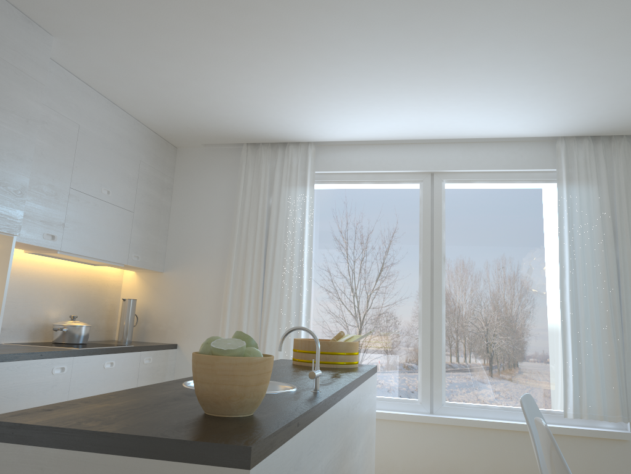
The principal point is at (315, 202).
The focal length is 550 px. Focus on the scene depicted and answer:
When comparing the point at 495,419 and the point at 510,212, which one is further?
the point at 510,212

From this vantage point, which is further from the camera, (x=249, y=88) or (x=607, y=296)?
(x=607, y=296)

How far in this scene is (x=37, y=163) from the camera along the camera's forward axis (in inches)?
129

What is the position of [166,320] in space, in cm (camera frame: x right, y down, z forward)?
(-129, 102, 472)

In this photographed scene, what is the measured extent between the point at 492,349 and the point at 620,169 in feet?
5.54

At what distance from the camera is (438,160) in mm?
4541

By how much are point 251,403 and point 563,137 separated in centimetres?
381

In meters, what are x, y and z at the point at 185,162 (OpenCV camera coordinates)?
(-1.20, -0.37, 5.02)

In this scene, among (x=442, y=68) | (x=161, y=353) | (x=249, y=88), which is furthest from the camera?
(x=161, y=353)

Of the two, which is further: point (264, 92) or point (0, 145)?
point (264, 92)

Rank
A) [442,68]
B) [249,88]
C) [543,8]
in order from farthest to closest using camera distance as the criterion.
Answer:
1. [249,88]
2. [442,68]
3. [543,8]

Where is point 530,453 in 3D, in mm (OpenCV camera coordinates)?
(1547, 1809, 3929)

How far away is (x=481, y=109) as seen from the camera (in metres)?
3.84

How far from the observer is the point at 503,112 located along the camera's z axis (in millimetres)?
3869

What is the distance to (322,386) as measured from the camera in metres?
2.05

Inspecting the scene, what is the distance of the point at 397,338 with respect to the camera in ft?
14.4

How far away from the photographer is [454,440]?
4.05m

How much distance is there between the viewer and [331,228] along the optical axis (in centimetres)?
470

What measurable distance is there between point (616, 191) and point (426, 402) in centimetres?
217

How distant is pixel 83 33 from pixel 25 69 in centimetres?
38

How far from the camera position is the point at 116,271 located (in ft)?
15.7

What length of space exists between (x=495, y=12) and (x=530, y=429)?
1.95 m

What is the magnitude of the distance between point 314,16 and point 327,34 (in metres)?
0.19
